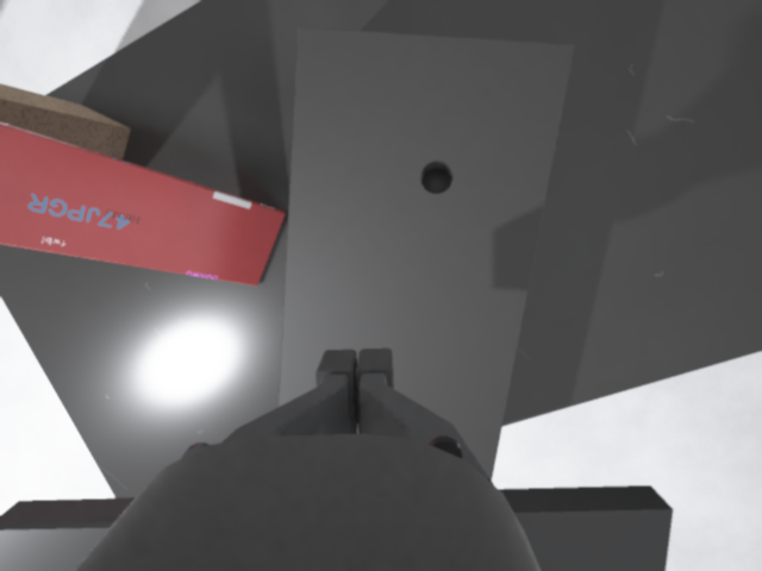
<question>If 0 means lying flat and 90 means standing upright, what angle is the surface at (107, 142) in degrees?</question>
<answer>90</answer>
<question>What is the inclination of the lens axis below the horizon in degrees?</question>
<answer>76</answer>
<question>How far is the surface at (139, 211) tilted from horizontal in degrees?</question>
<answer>46</answer>
